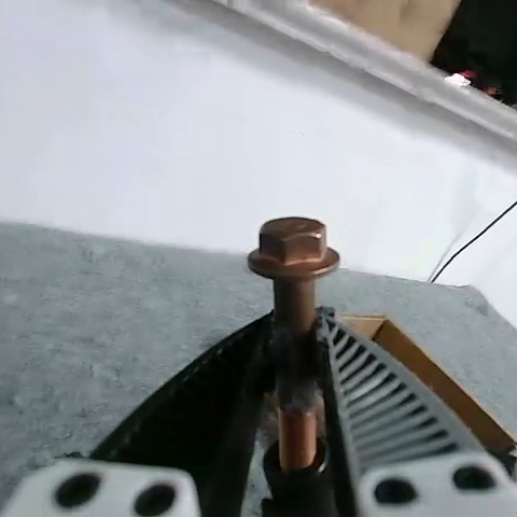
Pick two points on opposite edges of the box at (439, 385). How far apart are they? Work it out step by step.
Actual size ≈ 15.8 cm
Edge pixels: (359, 315), (512, 449)
Apparent size = √((512 − 359)² + (449 − 315)²) = 203 px
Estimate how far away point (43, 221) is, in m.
0.44
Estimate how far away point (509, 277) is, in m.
0.86
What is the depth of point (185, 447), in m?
0.09
